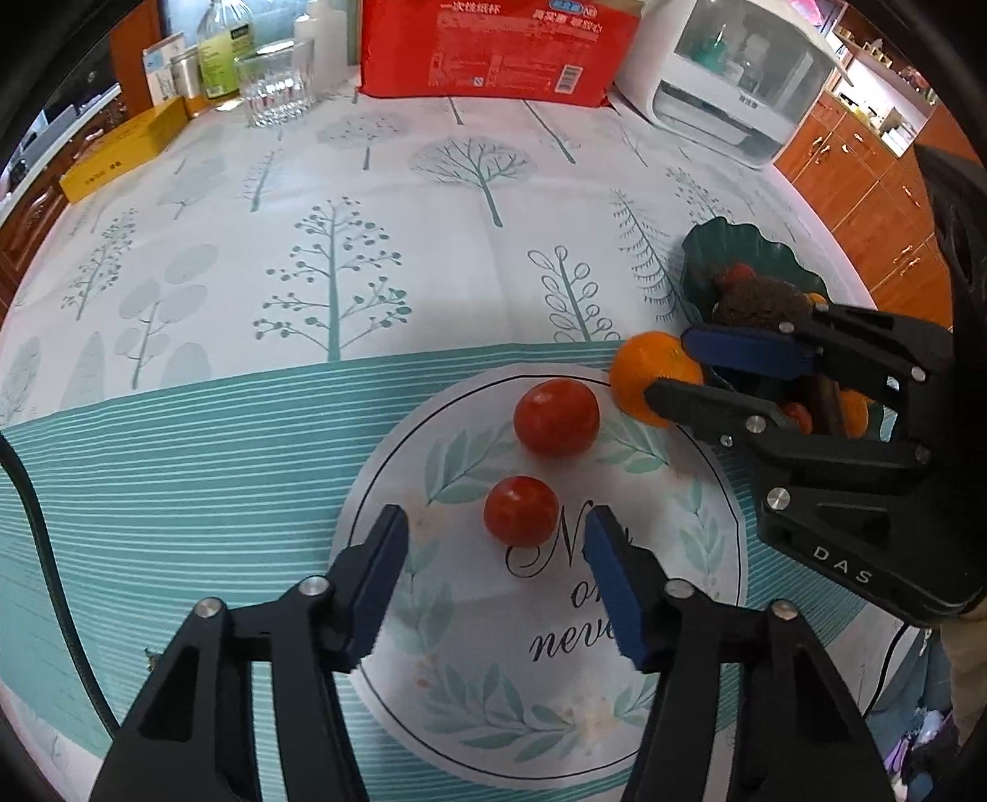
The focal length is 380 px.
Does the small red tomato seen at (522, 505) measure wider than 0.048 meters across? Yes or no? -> no
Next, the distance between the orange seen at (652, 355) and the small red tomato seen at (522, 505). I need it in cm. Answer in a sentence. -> As the crow flies, the orange seen at (652, 355) to the small red tomato seen at (522, 505) is 8.6 centimeters.
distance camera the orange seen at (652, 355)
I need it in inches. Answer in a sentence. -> Relative to the camera, the orange seen at (652, 355) sits at a depth of 6.1 inches.
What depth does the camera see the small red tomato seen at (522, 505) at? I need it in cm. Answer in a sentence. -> In camera coordinates, the small red tomato seen at (522, 505) has a depth of 13.3 centimeters.
